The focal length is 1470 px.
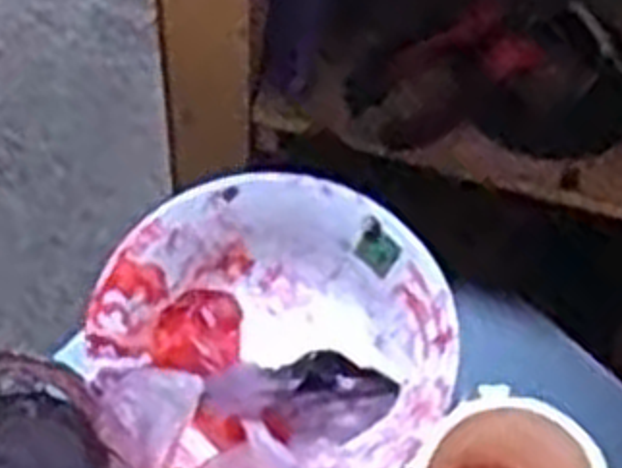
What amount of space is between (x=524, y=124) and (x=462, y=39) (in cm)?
5.6

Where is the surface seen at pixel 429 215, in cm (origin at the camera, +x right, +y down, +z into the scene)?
(7.8, -1.2, 97.5)

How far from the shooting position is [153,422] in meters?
0.528

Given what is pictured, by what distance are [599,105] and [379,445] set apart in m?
0.251

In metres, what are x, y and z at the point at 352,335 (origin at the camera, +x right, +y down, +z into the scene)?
(0.019, 0.046, 0.663)

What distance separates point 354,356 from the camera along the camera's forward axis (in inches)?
25.86

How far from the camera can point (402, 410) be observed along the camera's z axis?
628 mm

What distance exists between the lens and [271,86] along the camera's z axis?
0.787m

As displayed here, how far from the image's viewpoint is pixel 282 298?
0.676 meters

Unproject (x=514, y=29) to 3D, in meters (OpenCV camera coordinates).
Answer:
(0.106, -0.106, 0.774)

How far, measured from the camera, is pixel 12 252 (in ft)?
4.915

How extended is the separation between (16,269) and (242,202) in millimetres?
883

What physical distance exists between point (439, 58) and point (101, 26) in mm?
874

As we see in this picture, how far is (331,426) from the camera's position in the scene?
0.646 metres

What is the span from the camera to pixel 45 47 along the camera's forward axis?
1581 mm

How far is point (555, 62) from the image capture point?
77.2cm
